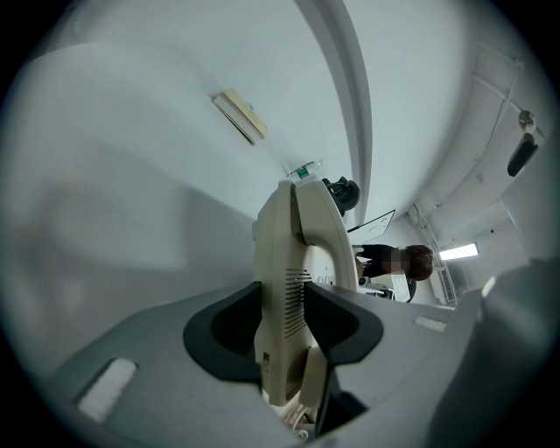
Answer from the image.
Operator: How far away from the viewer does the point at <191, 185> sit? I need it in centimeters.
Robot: 15.8 cm.
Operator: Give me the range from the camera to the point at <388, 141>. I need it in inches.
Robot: 35.4 in.
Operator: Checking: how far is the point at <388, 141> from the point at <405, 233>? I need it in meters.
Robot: 3.820 m.
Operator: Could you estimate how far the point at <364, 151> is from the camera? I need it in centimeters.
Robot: 108.4 cm.
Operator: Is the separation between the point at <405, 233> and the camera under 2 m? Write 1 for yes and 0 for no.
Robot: 0
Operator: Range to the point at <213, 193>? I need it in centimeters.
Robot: 19.4 cm.
